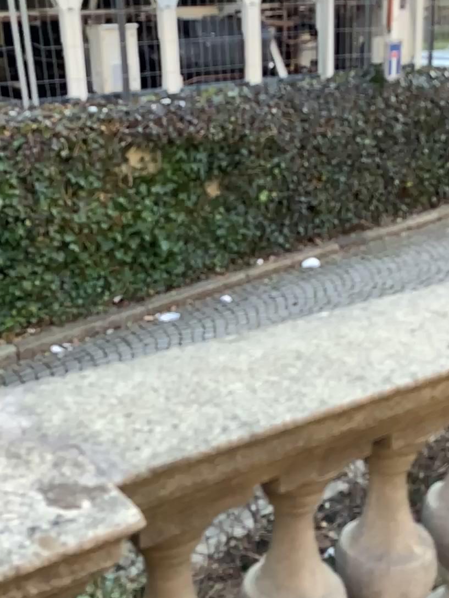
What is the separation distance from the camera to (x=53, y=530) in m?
0.98

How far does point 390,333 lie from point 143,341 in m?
0.44

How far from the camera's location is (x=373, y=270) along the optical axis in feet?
6.32

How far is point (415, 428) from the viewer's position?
1567mm

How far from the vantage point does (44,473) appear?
1084mm

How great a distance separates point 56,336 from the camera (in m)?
1.54

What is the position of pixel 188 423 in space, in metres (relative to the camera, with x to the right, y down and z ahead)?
(-0.05, 0.17, 1.21)

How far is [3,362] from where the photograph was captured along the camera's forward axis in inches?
56.2

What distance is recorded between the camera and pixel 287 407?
1275mm

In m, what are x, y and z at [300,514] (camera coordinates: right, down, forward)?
(0.13, 0.38, 1.55)

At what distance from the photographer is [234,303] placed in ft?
5.69

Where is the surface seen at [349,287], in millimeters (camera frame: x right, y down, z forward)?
(263, -24, 1823)

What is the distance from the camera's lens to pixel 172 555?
1.39 m
